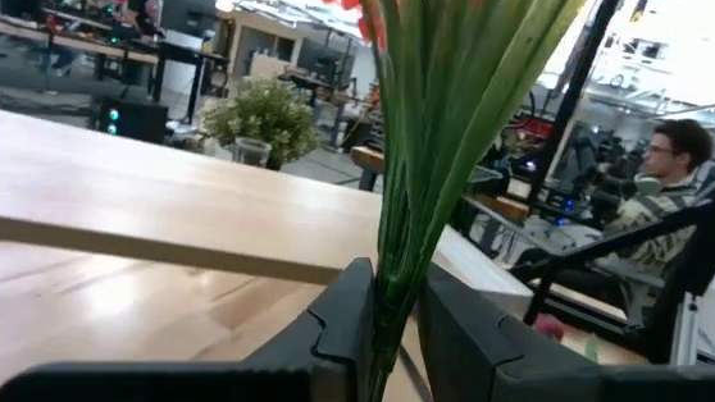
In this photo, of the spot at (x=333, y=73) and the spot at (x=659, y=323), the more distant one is the spot at (x=333, y=73).
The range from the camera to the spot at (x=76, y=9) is 3315 mm.
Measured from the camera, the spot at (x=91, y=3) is 3445 mm away.
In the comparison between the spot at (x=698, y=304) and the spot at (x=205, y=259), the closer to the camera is the spot at (x=205, y=259).
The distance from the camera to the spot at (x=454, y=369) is 74 mm.
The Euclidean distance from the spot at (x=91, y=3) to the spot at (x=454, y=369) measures 4363 mm.
